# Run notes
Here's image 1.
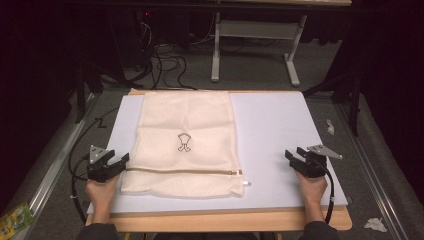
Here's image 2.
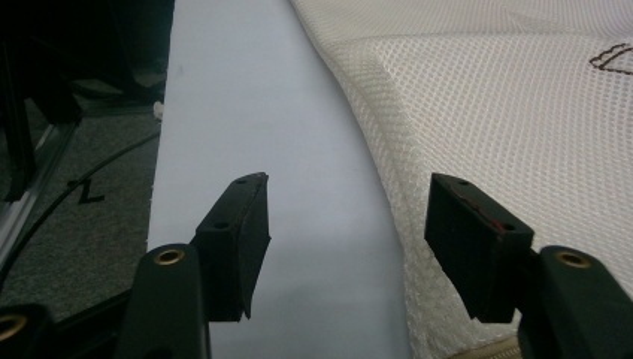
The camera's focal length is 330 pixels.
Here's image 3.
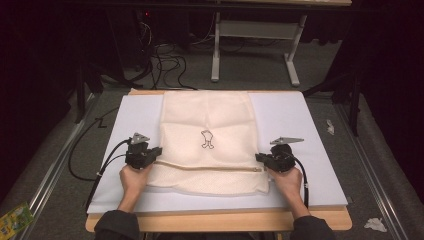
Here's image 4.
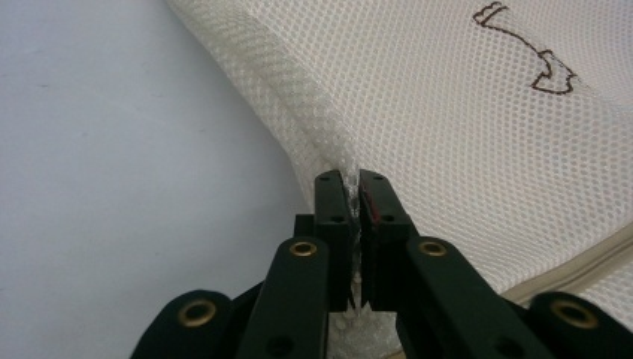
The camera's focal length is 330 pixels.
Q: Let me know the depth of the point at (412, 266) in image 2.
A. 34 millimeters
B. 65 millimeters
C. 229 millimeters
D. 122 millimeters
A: D.
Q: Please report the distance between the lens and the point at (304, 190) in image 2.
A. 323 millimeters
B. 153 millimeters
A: B.
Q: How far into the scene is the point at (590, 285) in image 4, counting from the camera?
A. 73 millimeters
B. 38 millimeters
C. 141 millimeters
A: C.
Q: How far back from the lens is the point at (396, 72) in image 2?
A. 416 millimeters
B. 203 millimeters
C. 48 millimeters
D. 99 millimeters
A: B.
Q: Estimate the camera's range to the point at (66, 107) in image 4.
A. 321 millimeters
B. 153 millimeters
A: B.
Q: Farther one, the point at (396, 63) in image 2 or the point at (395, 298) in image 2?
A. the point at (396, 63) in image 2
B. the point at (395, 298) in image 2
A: A.
